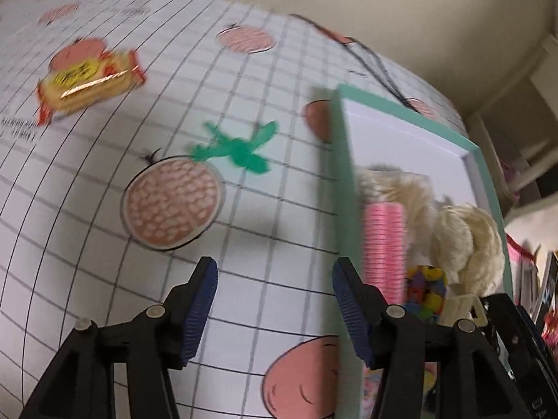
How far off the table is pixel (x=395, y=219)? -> 1.9 inches
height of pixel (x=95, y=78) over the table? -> 0.9 inches
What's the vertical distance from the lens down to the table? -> 5.8 inches
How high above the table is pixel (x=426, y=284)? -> 1.4 inches
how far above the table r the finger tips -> 0.8 inches
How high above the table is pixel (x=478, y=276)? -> 1.4 inches
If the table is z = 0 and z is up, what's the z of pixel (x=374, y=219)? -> 1.6 inches
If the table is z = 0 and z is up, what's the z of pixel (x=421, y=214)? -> 1.2 inches
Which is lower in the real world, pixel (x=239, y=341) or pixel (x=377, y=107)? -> pixel (x=239, y=341)
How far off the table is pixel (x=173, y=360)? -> 2.6 inches
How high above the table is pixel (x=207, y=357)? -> 0.0 inches
